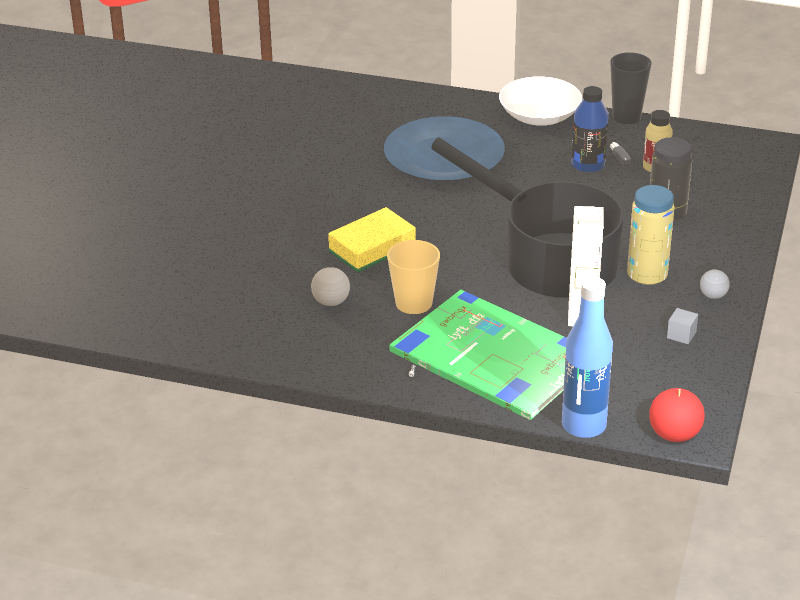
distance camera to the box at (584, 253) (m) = 2.44
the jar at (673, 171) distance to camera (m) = 2.67
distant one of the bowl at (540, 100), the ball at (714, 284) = bowl
